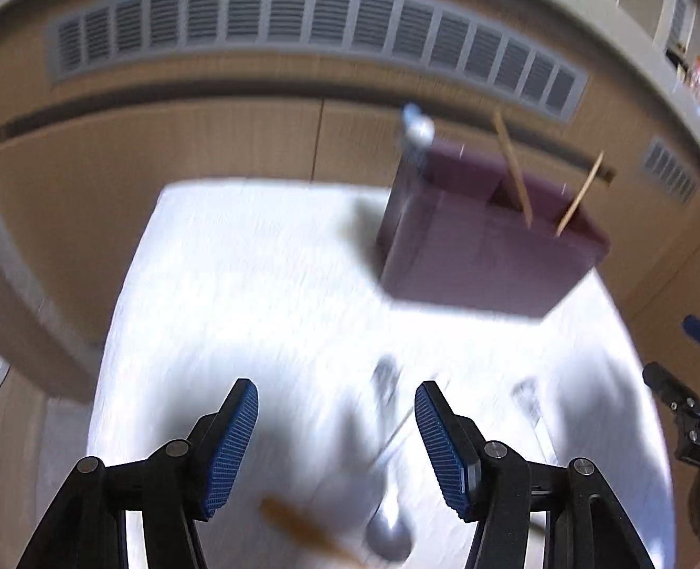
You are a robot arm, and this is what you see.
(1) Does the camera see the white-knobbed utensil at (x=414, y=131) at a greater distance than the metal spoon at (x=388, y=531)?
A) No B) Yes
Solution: B) Yes
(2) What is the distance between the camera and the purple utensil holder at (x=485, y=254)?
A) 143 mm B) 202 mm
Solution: B) 202 mm
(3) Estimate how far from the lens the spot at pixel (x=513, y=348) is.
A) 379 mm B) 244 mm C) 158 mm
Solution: B) 244 mm
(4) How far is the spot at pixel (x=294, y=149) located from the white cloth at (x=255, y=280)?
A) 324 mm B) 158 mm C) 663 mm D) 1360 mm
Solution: B) 158 mm
